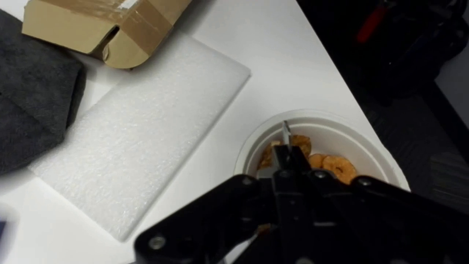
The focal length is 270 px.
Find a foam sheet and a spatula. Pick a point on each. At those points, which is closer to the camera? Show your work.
Foam sheet: at (153, 135), depth ≈ 28.2 cm
Spatula: at (286, 132), depth ≈ 22.0 cm
Compare the depths: 22.0 < 28.2
Closer: spatula
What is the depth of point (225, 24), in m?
0.387
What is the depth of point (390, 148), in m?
1.299
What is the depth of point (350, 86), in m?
1.450
